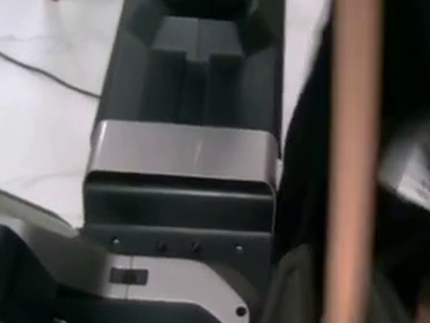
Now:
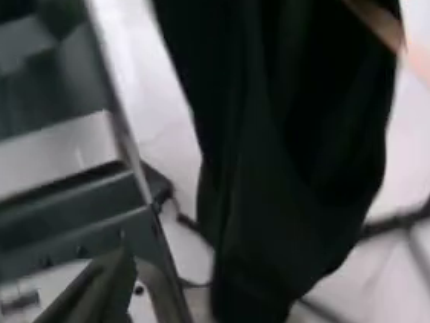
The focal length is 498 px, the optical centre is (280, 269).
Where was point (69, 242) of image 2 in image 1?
[189, 237]
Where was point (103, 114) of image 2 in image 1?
[266, 135]
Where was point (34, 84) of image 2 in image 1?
[213, 83]
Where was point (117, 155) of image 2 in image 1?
[265, 177]
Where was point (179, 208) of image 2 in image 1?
hidden
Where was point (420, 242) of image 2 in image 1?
out of view
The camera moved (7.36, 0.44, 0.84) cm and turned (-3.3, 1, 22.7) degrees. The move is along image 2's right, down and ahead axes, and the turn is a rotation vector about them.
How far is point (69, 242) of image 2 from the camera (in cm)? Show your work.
Match in image 1: (189, 237)
Lens distortion: small
With the camera's turn undone = (189, 237) rotated by (3.3, -1, -22.7) degrees = (169, 248)
Shift in x = 169 − 69 = 100 px
Pixels from centre = 169 − 280 = -111 px
Depth = (focal length × move right − pixels from centre × move ahead) / shift = (498 × 7.36 − (-111) × 0.84) / 100 = (3665.28 − (-93.24)) / 100 = 3758.52 / 100 = 37.6 cm
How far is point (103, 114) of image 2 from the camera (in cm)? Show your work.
Match in image 1: (266, 135)
Lens distortion: small
With the camera's turn undone = (266, 135) rotated by (3.3, -1, -22.7) degrees = (200, 122)
Shift in x = 200 − 103 = 97 px
Pixels from centre = 200 − 280 = -80 px
Depth = (focal length × move right − pixels from centre × move ahead) / shift = (498 × 7.36 − (-80) × 0.84) / 97 = (3665.28 − (-67.2)) / 97 = 3732.48 / 97 = 38.5 cm
